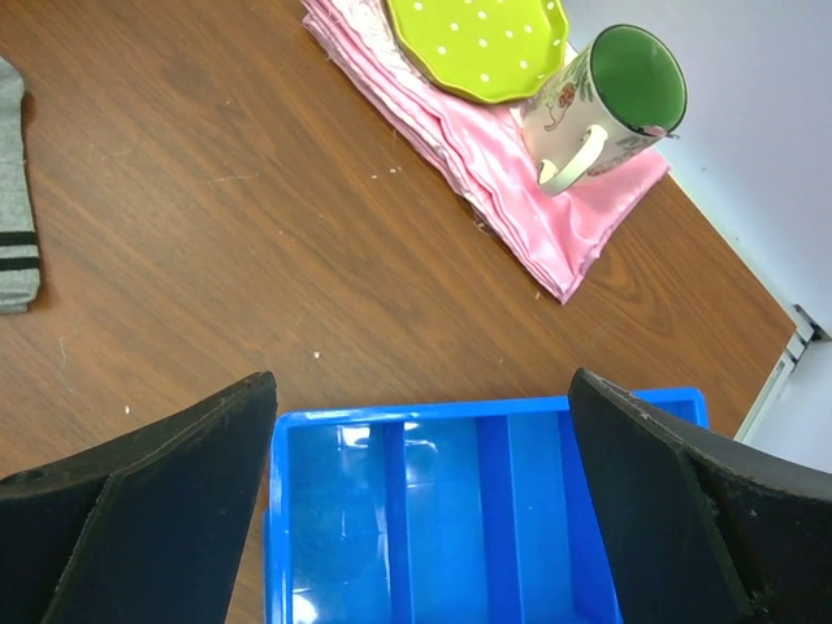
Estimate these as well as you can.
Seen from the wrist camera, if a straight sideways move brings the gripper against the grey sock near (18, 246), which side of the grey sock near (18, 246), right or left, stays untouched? left
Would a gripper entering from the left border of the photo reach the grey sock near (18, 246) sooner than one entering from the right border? yes
